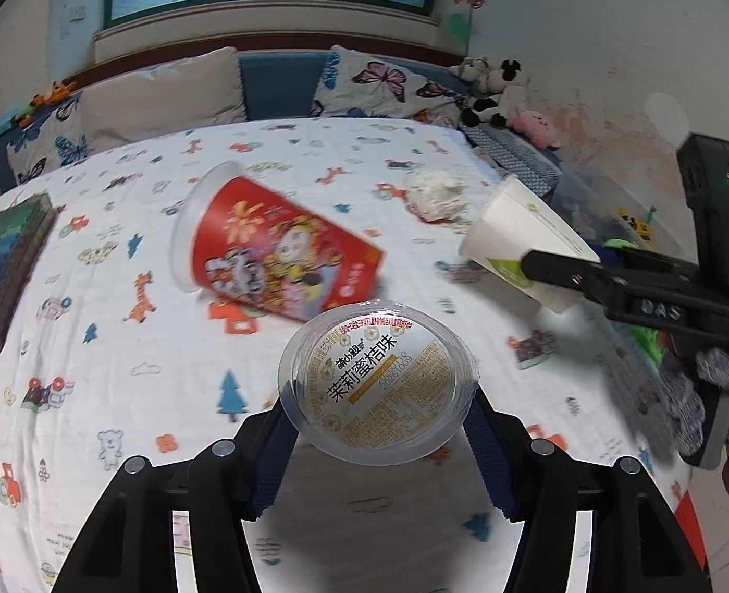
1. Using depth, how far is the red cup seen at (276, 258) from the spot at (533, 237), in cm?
The distance is about 15.2cm.
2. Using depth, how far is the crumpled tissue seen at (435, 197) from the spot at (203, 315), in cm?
The distance is about 22.5cm.
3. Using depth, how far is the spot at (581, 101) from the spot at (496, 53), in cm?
The distance is about 55.9cm.
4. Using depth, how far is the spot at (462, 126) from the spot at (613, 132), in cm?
The distance is about 64.4cm.
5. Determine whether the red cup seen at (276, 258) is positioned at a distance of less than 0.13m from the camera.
no
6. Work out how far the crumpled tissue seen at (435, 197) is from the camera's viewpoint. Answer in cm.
Somewhere near 28.9cm.
